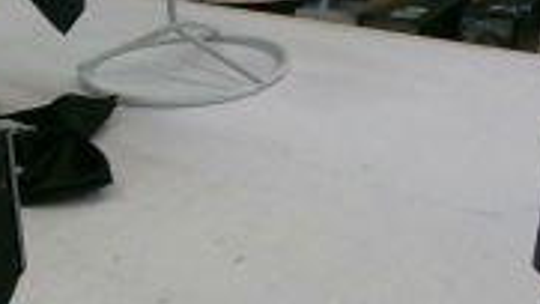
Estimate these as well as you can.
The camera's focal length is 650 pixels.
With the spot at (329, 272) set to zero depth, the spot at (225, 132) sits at 11 cm.
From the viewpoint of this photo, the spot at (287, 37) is 49 cm away.
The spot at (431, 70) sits 41 cm from the camera.
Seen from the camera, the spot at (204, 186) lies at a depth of 28 cm.
